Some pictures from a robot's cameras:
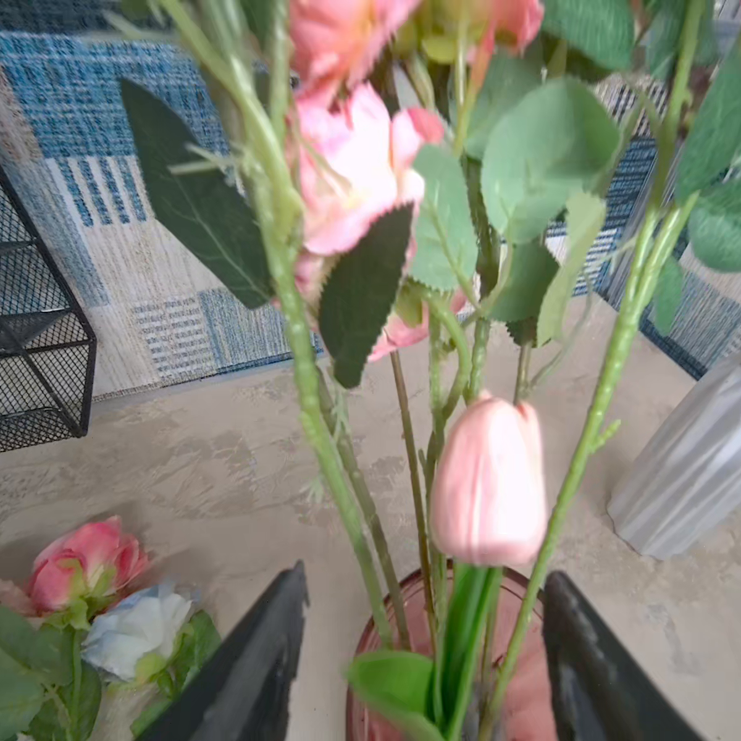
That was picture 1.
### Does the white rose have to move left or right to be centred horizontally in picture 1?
right

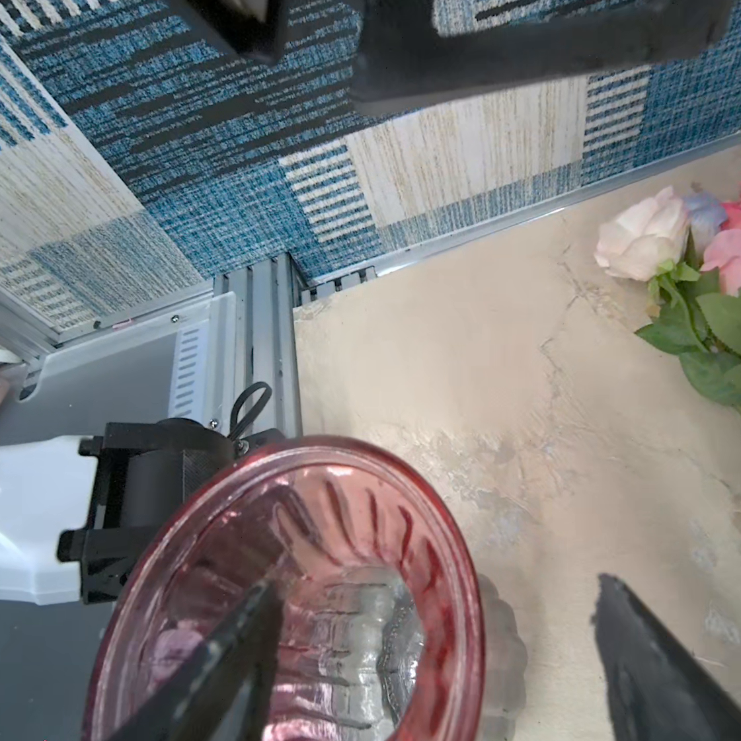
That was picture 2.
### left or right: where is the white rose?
right

